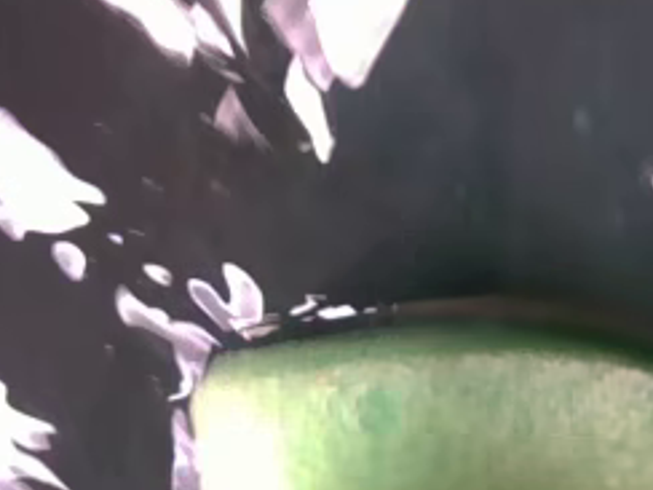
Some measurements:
Relative to the camera, the spot at (426,368) sits at a depth of 83 mm.
The spot at (46,394) lies at roughly 96 mm from the camera.
The z-distance from the camera to the spot at (215,167) is 91 mm.
The image puts the spot at (590,277) at a depth of 90 mm.
The camera sees the spot at (108,483) at a depth of 98 mm.
The spot at (624,41) lies at roughly 87 mm from the camera.
From where the picture was taken, the spot at (335,397) is about 84 mm away.
The segment joining the spot at (590,277) and the spot at (46,394) has a length of 59 mm.
